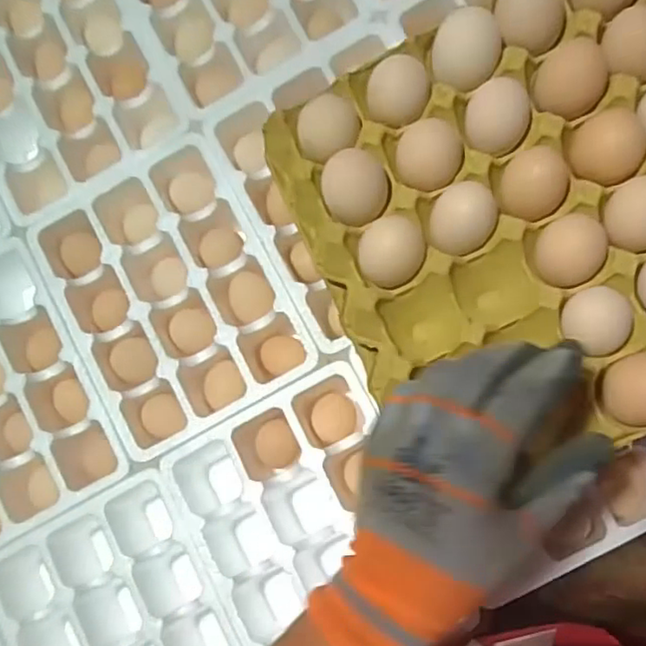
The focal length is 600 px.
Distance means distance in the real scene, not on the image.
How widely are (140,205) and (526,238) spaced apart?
0.38m

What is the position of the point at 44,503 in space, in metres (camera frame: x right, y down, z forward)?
(-0.248, 0.169, 0.555)

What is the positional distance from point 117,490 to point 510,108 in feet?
1.38

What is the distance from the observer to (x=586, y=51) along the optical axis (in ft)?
1.28

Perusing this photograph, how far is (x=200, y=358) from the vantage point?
54.3 cm

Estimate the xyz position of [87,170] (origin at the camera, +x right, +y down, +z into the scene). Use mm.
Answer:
(-213, -131, 627)

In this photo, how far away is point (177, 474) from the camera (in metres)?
0.51

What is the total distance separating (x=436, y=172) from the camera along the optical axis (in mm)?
403

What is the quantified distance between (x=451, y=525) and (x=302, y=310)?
0.994 feet

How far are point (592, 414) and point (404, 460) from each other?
0.526 ft

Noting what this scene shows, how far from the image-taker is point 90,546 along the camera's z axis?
55.2 centimetres

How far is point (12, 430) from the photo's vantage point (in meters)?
0.57

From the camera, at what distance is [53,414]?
56.7cm

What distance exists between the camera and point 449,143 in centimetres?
39.8

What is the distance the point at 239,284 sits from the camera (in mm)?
569

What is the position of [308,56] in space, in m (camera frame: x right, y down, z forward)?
(-0.006, -0.222, 0.581)
